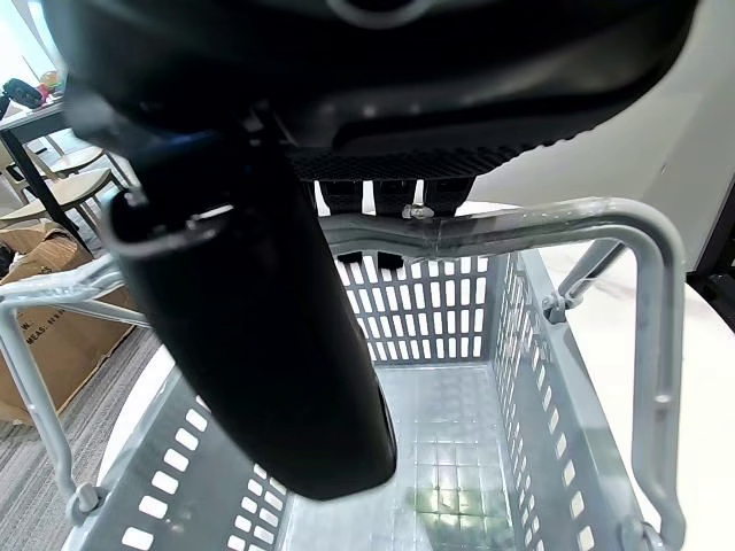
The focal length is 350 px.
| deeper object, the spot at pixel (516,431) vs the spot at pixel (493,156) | the spot at pixel (516,431) |
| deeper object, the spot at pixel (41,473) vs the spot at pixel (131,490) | the spot at pixel (41,473) |
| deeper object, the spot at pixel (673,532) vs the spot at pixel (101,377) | the spot at pixel (101,377) |
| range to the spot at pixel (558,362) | 19.2 cm |
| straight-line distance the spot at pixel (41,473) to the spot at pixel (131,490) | 117.8 cm |
